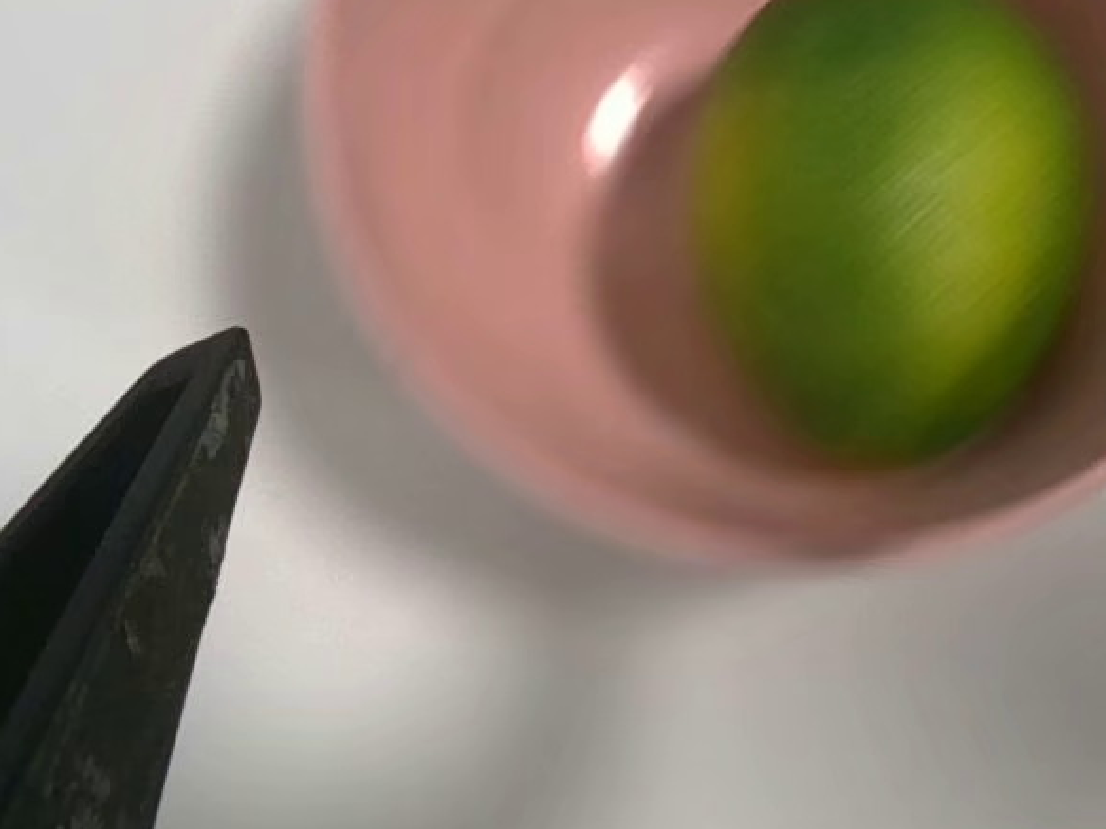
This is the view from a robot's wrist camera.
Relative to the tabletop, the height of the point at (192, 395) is 14.4 centimetres.
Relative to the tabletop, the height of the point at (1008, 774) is 0.0 centimetres.
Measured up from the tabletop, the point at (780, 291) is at 5.2 centimetres.
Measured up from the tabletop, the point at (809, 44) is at 5.7 centimetres.
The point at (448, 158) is 3.3 centimetres above the tabletop.
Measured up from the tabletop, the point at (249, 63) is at 0.0 centimetres.
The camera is 24.7 centimetres above the tabletop.
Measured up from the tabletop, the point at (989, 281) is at 5.4 centimetres.
